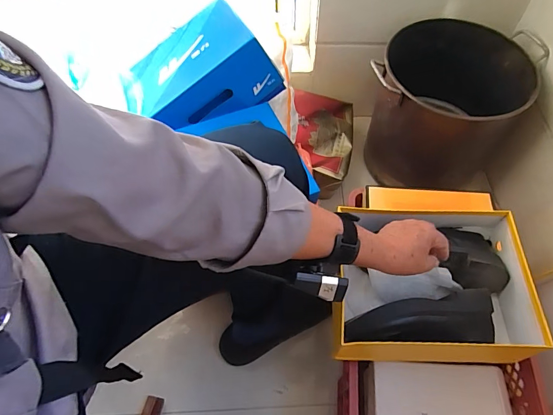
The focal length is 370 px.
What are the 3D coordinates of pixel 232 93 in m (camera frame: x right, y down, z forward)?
(-0.078, -0.203, 0.676)

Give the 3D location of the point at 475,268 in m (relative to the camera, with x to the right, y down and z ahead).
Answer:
(0.324, 0.100, 0.585)

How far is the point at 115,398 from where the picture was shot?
2.480 ft

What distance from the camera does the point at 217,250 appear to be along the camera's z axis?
1.085 ft

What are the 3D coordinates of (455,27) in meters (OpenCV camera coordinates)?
(0.432, -0.434, 0.872)

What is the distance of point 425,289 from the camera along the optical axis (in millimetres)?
610

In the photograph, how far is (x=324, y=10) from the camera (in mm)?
893

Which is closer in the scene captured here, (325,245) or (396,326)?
(325,245)

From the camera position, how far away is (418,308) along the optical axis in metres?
0.53

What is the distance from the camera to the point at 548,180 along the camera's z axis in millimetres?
794

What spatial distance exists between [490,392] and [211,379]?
0.53 meters

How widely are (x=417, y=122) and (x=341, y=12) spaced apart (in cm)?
33.9

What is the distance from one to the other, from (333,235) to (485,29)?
0.78m

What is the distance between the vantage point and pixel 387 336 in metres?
0.53

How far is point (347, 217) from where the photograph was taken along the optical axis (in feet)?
1.38

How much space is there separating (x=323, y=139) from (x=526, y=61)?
1.644 ft

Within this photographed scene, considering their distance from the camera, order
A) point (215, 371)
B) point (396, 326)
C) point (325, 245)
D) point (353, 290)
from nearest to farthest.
point (325, 245) < point (396, 326) < point (353, 290) < point (215, 371)

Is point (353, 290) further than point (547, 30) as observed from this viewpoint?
No

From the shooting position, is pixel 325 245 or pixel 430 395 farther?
pixel 430 395

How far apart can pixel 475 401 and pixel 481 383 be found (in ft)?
0.10

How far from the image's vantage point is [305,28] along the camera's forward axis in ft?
3.47

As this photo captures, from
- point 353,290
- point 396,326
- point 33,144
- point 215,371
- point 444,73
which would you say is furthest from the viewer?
point 444,73

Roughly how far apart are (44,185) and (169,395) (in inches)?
26.40
